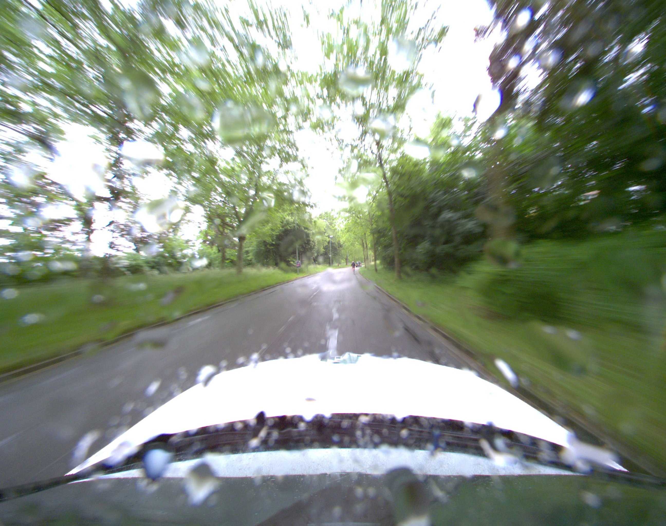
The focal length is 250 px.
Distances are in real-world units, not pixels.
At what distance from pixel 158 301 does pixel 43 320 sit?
3.62 meters

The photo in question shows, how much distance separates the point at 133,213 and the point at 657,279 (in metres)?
40.7

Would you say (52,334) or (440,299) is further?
(440,299)

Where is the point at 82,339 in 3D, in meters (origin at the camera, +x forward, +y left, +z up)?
(5.15, 5.27, -1.60)

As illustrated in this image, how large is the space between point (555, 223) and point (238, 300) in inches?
604

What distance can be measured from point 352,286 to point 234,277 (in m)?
9.00

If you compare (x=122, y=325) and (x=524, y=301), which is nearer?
(x=524, y=301)

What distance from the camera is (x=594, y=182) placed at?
35.6 feet

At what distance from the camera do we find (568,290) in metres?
5.42

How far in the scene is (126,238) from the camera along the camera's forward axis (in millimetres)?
30866

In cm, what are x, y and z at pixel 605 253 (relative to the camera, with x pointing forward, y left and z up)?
(566, -609, 17)

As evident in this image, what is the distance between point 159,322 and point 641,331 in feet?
33.5

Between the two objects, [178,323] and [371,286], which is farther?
[371,286]

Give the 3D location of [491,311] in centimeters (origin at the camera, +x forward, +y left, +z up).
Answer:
(588, -364, -117)

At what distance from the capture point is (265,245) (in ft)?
115

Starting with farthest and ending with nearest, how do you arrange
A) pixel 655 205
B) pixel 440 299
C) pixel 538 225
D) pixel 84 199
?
pixel 84 199
pixel 538 225
pixel 655 205
pixel 440 299

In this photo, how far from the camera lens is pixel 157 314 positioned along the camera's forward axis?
24.3 ft

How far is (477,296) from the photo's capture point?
18.7 ft

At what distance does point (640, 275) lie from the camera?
4.50 metres

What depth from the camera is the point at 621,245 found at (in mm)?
5881

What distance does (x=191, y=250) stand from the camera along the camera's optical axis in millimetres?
37663

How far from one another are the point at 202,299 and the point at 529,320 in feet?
34.3

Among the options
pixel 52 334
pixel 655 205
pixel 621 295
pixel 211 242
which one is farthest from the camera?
pixel 211 242
